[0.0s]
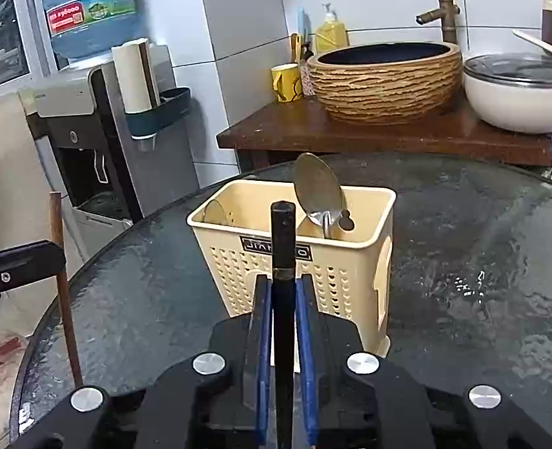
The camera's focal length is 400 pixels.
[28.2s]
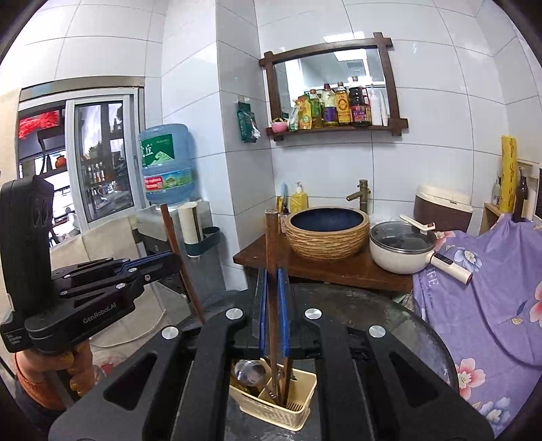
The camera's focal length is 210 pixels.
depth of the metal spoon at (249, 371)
24.7 cm
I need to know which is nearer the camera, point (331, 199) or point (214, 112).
Point (214, 112)
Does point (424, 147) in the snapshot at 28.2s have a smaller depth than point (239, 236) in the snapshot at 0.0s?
Nope
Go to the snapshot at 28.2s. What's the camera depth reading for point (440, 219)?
64.4 cm
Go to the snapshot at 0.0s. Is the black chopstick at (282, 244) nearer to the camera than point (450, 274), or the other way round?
The black chopstick at (282, 244)
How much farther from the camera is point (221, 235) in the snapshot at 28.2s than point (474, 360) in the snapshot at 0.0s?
75.6 cm
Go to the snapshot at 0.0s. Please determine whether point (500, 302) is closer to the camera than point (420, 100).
Yep
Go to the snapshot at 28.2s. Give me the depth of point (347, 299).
59.7 cm
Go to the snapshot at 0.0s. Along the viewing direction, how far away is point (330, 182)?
28.7 cm
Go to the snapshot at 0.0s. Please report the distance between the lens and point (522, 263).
39.0 cm
